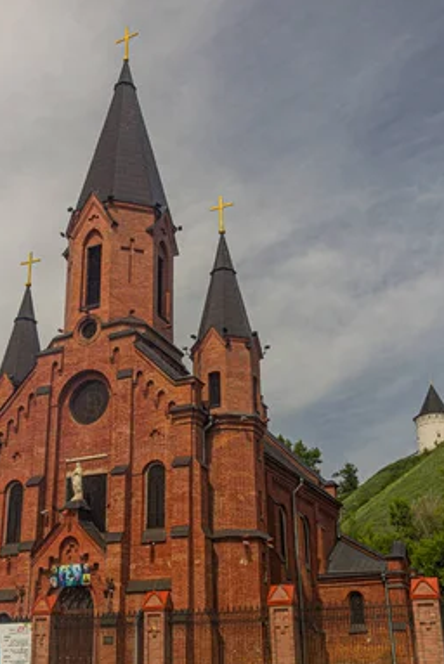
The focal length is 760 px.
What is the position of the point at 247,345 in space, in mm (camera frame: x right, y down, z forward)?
(1043, 597, 32043)

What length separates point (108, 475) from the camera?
96.9 ft

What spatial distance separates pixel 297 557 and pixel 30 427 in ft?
45.0

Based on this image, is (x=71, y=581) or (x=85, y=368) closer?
(x=71, y=581)

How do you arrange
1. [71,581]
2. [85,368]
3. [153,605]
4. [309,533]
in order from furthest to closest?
1. [309,533]
2. [85,368]
3. [71,581]
4. [153,605]

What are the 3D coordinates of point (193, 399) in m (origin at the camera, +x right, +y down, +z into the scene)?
(-1.10, 2.60, 29.17)

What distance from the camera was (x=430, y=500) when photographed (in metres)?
69.7

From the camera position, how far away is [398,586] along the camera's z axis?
36.1m

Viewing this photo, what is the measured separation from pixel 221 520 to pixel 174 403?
16.2 ft

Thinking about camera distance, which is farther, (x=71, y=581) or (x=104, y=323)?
(x=104, y=323)

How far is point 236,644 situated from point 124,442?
881cm

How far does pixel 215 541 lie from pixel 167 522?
1.94 metres

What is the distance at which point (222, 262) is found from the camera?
35020 mm

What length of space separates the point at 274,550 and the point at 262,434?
17.6ft

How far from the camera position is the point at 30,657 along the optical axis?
72.9ft

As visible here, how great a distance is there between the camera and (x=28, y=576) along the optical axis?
28.8 meters

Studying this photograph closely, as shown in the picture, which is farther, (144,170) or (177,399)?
(144,170)

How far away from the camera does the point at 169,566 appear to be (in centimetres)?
2681

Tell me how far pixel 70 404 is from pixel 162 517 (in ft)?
23.5

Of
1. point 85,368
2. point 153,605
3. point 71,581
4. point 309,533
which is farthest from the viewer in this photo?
point 309,533

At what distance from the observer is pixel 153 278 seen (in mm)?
36251

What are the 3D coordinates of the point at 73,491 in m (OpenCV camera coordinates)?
(-5.85, 6.29, 29.61)

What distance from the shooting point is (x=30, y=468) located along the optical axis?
31.5 meters
